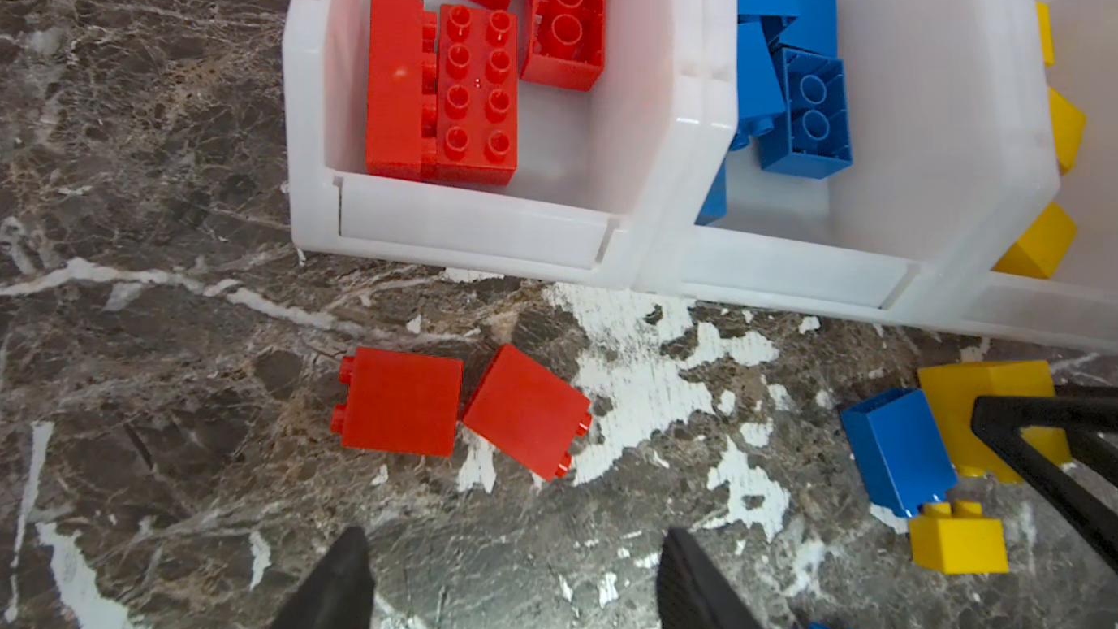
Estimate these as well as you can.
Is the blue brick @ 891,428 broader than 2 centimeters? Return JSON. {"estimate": true}
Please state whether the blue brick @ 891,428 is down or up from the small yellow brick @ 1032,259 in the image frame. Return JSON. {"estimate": "down"}
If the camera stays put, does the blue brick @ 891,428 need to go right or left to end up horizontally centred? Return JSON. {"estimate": "left"}
